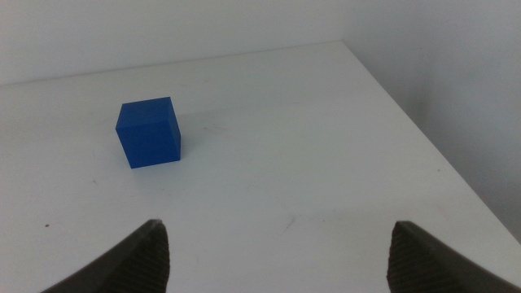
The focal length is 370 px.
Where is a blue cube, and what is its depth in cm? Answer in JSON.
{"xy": [150, 133], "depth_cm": 36.3}
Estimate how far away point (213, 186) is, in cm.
35.1
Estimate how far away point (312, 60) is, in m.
0.574
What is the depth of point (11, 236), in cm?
32.1
